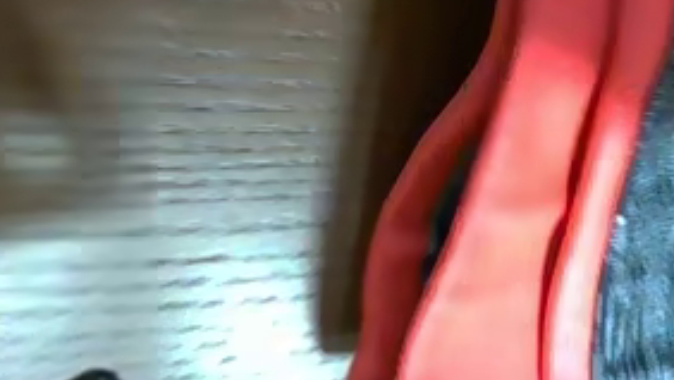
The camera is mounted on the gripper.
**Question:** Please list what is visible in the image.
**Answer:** The image shows coral-red bands, a dark grey textured material, a dark brown elongated shape, a pale striped surface with a bright glare, and a small dark object at the bottom edge.

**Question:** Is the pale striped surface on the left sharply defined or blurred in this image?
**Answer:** The pale striped surface appears blurred.

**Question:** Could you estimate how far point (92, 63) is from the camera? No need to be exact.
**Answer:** 12cm.

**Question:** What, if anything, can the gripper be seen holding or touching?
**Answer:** No gripper can be clearly identified in the image, so it cannot be determined whether it is holding or touching anything.

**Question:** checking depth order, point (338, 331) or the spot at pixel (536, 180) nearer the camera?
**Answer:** The spot at pixel (536, 180).

